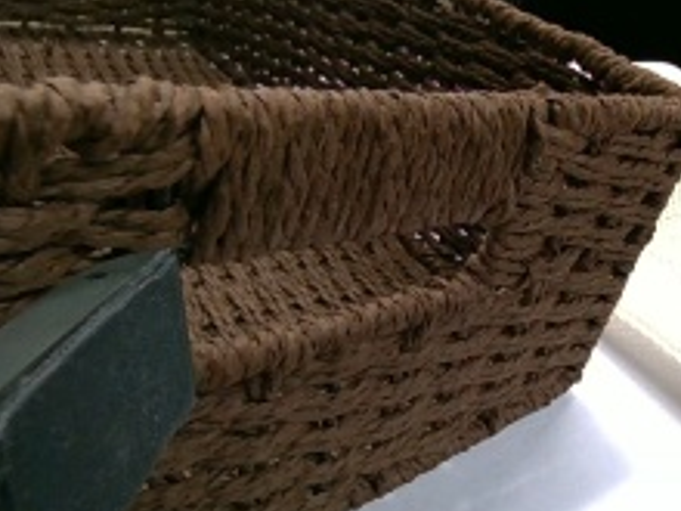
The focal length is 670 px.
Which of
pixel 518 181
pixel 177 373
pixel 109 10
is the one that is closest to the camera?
pixel 177 373

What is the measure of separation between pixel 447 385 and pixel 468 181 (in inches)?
2.85

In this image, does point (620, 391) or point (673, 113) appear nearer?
point (673, 113)

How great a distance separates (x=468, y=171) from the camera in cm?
13.8

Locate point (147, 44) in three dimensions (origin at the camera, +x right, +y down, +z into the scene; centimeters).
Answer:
(-12.7, -14.2, 48.1)

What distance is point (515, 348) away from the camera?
204 mm

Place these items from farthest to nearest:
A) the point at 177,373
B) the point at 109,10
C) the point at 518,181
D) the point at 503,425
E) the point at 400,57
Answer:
the point at 109,10, the point at 400,57, the point at 503,425, the point at 518,181, the point at 177,373

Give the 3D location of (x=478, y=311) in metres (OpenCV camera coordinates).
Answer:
(0.037, 0.015, 0.177)

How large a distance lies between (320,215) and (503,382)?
117 millimetres

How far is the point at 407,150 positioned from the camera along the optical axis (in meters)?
0.125

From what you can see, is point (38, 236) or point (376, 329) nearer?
point (38, 236)

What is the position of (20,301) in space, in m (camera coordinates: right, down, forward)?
(-0.038, 0.006, 0.089)

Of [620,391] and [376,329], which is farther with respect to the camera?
[620,391]

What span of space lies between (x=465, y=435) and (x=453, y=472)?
0.012 m

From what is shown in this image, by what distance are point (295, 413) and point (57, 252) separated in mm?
74

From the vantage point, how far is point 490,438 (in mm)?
229

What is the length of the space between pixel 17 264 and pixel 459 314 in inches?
4.15

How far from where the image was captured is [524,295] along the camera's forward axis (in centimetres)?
19.1

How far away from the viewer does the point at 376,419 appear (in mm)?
176

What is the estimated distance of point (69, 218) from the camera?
0.098 meters

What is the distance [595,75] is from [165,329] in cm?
19.2

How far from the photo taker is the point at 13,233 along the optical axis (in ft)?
0.308

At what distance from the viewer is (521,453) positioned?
22.6 centimetres
